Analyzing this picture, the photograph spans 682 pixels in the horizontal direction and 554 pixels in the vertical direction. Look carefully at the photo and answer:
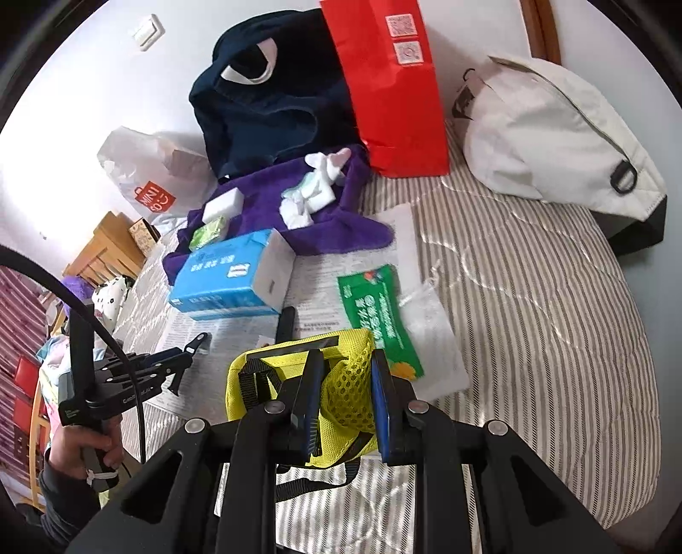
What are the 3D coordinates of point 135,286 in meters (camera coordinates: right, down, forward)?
(-0.523, -0.011, 0.496)

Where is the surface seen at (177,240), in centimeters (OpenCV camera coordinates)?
(-40.5, -11.9, 52.5)

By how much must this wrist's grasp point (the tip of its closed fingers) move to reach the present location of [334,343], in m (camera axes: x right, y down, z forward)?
(-0.007, -0.011, -0.007)

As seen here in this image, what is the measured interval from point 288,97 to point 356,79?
0.659 feet

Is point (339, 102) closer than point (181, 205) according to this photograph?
Yes

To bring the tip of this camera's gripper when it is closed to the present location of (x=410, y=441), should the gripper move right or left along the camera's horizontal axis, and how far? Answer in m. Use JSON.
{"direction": "right", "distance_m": 0.018}

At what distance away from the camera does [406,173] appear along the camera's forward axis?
1.116 ft

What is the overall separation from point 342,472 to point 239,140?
2.029ft

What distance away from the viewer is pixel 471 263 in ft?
0.79

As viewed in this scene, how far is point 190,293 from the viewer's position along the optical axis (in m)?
0.27

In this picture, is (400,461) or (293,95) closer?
(400,461)

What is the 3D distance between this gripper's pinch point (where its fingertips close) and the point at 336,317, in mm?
126

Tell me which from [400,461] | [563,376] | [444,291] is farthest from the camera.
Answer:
[444,291]

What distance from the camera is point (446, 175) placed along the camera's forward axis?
32.9cm

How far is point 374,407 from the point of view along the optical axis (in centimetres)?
9.3

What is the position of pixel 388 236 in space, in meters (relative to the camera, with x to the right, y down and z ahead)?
(0.046, -0.059, 0.281)

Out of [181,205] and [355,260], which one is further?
[181,205]

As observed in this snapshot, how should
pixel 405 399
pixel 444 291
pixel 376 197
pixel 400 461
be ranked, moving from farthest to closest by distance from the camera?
pixel 376 197
pixel 444 291
pixel 405 399
pixel 400 461

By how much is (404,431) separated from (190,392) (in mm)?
287

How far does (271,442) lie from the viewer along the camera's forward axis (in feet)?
0.21

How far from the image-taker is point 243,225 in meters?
0.41

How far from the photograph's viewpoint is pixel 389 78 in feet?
0.74

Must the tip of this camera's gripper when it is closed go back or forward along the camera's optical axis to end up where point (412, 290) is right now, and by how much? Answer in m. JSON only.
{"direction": "forward", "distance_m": 0.106}

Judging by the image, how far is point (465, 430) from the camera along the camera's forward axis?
0.07m

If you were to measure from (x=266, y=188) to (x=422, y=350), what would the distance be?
1.377 ft

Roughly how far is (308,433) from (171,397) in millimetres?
300
